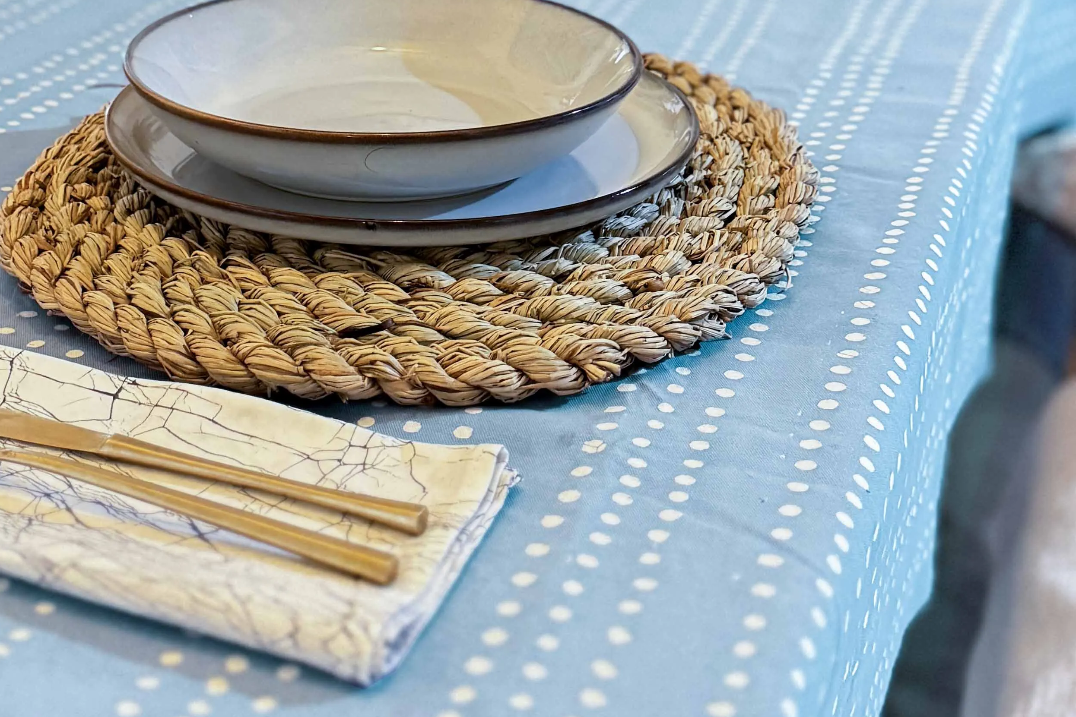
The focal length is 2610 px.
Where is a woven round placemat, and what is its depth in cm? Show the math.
Location: (416, 294)
Edge pixels: (33, 294), (788, 253)
Size in pixels = √((788 − 33)² + (294 − 253)²) = 756 px
True size ≈ 32.0 cm
Depth = focal length × true size / size in pixels = 2610 × 32.0 / 756 = 110.5 cm
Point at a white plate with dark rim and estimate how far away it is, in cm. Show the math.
Location: (434, 221)
Edge pixels: (139, 180), (681, 168)
Size in pixels = √((681 − 139)² + (180 − 168)²) = 542 px
True size ≈ 24.0 cm
Depth = focal length × true size / size in pixels = 2610 × 24.0 / 542 = 115.6 cm
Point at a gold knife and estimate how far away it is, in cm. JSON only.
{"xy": [137, 455], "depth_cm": 97.6}
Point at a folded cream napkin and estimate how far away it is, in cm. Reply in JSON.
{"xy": [143, 532], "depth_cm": 94.9}
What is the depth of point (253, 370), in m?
1.039
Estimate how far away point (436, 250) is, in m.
1.139
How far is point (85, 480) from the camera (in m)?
0.974
